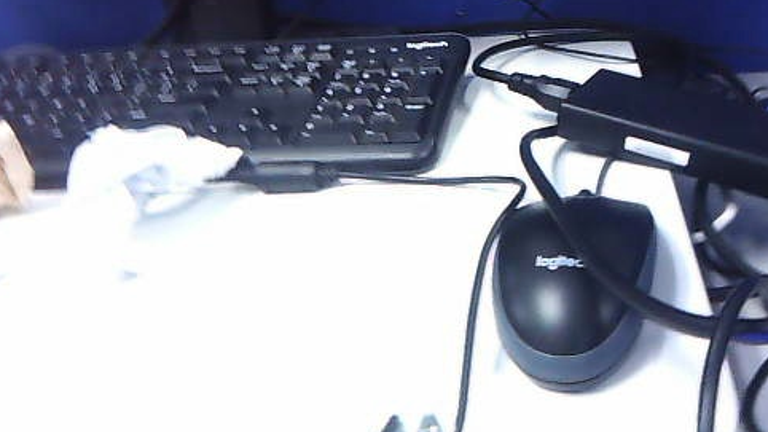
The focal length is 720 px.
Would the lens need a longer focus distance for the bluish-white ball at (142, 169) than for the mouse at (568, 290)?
Yes
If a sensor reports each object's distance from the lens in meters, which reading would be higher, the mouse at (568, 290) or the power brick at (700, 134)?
The power brick
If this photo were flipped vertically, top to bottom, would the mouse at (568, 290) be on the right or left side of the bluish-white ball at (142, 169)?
Right
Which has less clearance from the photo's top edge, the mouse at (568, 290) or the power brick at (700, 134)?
The power brick
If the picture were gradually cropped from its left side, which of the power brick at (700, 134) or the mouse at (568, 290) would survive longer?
The power brick
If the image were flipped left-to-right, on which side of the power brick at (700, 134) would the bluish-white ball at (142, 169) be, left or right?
Right
